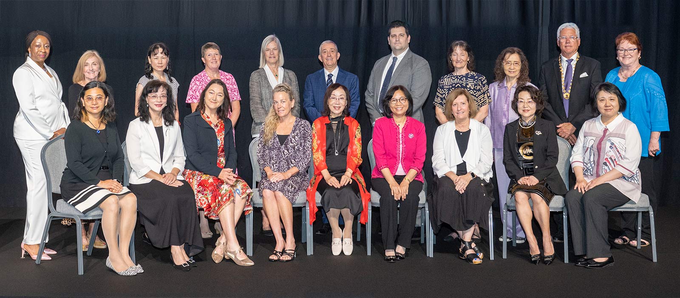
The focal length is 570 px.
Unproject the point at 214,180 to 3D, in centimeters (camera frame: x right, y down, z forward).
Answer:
(-87, 22, 396)

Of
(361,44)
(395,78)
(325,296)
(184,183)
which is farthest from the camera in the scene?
(361,44)

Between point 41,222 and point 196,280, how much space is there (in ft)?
4.52

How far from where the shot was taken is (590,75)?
4.38 meters

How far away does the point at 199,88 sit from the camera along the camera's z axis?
4656 millimetres

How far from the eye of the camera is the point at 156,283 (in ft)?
11.1

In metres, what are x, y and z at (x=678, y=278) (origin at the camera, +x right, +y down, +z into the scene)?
(2.05, 0.79, 3.44)

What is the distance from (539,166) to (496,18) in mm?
2099

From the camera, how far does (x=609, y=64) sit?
222 inches

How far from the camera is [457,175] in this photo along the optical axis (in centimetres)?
403

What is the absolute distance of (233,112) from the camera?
480 cm

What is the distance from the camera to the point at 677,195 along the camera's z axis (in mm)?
5977

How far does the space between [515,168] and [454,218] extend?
611 millimetres

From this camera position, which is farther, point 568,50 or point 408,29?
point 408,29

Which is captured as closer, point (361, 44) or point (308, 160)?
point (308, 160)

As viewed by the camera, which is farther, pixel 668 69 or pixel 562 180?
pixel 668 69

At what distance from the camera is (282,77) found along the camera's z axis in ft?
15.9

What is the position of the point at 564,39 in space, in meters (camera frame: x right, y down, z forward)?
(1.75, -0.85, 4.42)

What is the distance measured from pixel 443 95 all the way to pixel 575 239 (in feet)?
4.76

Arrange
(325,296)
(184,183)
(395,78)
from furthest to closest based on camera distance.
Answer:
(395,78) → (184,183) → (325,296)

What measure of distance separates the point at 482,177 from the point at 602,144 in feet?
2.74

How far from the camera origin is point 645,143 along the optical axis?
13.7ft

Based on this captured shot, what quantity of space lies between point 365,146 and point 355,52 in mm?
963
